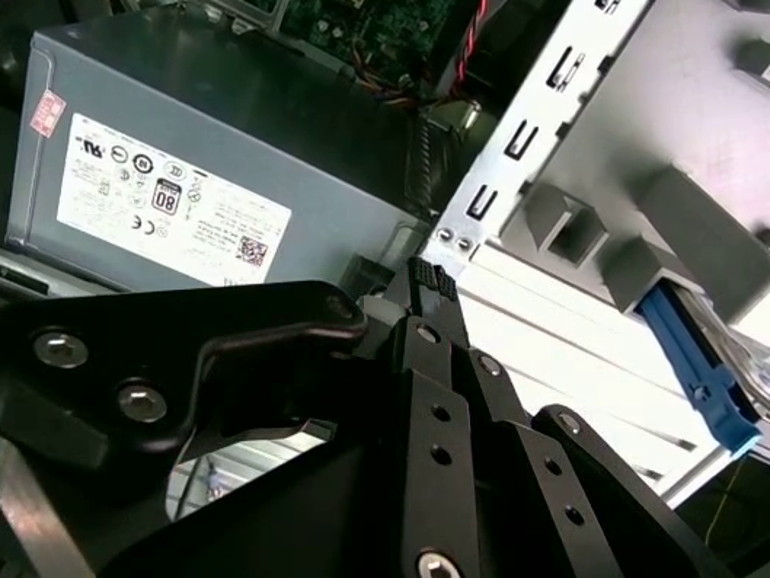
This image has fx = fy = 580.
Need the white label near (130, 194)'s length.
Around 78 mm, longest side.
